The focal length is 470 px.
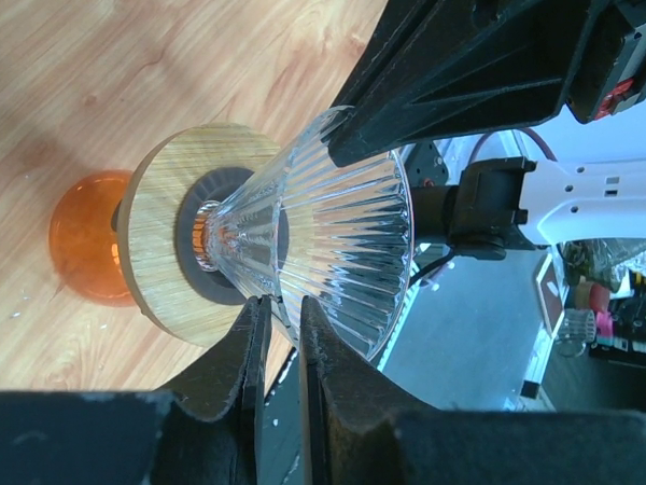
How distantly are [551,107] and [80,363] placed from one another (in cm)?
29.5

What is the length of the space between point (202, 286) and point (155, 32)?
0.222 metres

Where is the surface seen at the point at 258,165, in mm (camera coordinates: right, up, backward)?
(-30, 35, -213)

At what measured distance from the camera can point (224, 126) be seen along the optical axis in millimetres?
196

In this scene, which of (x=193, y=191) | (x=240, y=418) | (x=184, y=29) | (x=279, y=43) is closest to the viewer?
(x=240, y=418)

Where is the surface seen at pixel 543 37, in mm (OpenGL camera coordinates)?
(64, 60, -141)

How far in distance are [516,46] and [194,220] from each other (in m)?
0.130

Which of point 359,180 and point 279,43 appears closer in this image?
point 359,180

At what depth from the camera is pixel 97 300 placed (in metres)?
0.290

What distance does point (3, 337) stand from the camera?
10.14 inches

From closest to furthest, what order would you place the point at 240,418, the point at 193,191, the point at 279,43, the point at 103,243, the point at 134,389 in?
the point at 240,418 → the point at 193,191 → the point at 103,243 → the point at 134,389 → the point at 279,43

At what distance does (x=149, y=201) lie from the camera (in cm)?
17.5

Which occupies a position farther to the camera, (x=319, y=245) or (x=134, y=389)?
(x=134, y=389)

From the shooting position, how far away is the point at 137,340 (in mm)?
319

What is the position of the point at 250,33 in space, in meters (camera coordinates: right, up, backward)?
(-0.061, 0.172, -0.383)

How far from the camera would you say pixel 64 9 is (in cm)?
27.7

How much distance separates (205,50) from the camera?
0.352m

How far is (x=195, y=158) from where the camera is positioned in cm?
18.8

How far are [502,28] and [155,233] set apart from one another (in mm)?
136

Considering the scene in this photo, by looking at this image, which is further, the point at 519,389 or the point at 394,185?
the point at 519,389

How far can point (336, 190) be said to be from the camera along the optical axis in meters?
0.190

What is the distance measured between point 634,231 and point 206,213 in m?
0.343

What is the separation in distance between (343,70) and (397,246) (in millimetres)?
322
